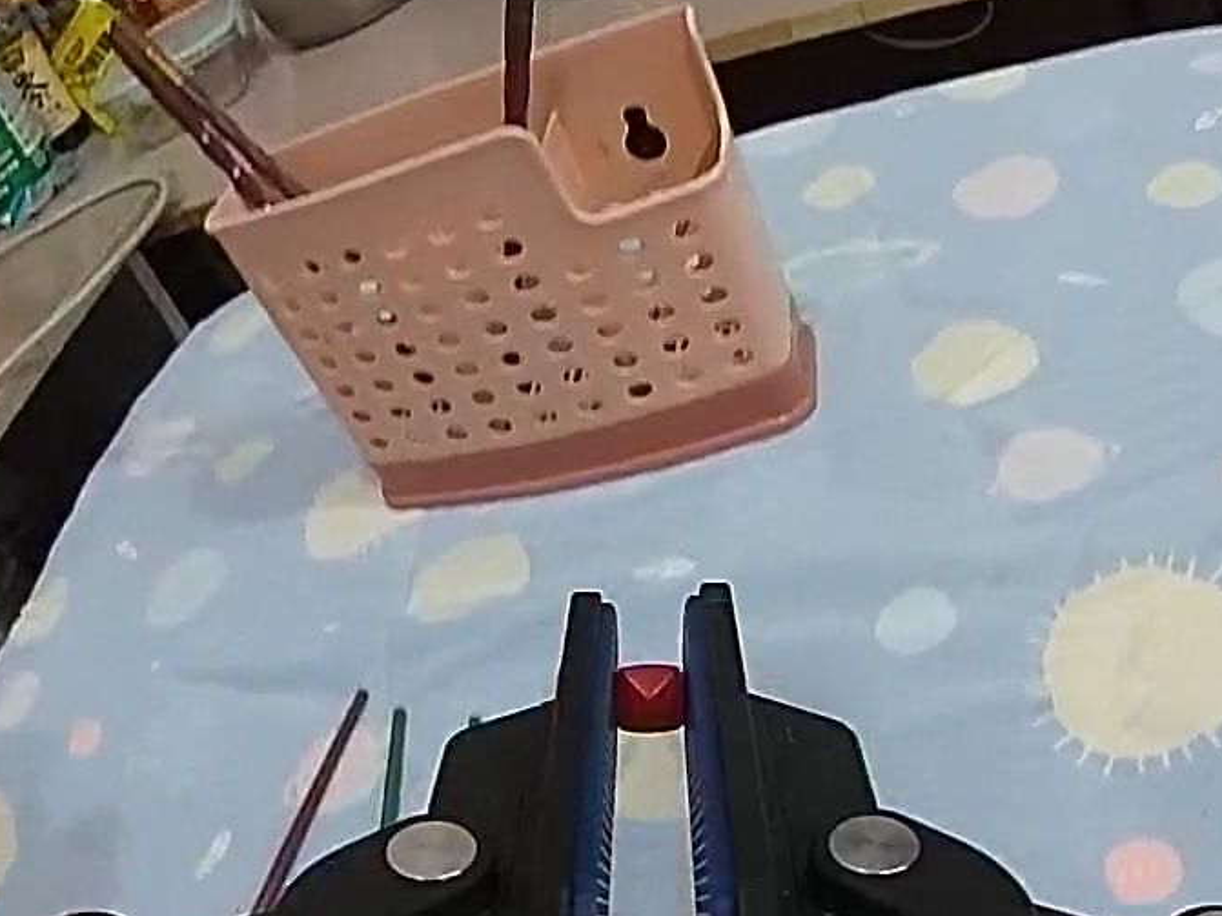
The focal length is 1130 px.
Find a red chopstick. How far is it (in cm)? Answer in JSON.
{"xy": [328, 767], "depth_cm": 36.1}
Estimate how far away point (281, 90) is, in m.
0.884
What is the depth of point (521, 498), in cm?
43.7
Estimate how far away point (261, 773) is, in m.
0.369
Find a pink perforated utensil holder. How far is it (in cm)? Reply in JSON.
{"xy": [539, 306], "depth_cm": 38.8}
